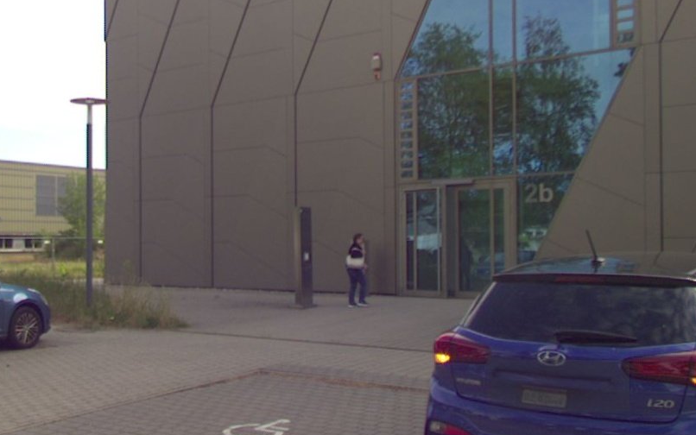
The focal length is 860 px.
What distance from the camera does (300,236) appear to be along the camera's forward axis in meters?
17.7

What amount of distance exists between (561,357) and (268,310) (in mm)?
13470

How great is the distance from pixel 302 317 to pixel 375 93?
21.5ft

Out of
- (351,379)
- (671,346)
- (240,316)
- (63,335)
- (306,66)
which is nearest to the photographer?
(671,346)

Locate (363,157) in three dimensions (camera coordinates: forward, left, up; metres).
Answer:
(20.92, -0.32, 1.39)

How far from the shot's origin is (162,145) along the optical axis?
2424cm

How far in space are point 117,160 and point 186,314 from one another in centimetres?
922

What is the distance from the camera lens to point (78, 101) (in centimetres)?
1593

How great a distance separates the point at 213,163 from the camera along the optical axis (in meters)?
23.3

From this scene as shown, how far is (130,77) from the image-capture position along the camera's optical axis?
24998 millimetres

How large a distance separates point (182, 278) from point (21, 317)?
38.8ft

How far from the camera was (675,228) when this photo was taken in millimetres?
17663

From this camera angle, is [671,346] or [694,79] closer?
[671,346]

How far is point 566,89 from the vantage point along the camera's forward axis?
45.4 metres

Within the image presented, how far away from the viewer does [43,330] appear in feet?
40.3

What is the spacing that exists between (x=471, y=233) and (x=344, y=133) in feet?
12.8

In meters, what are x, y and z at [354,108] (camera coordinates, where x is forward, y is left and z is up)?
(21.13, -0.08, 2.54)

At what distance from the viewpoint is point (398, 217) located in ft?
67.3

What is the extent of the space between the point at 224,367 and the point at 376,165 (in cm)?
1100

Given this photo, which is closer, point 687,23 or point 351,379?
point 351,379

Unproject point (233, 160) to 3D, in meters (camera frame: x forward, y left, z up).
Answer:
(23.01, 3.09, 1.49)

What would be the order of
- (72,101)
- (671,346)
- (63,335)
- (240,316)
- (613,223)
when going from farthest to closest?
(613,223) → (240,316) → (72,101) → (63,335) → (671,346)

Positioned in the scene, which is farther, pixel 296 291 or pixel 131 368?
pixel 296 291
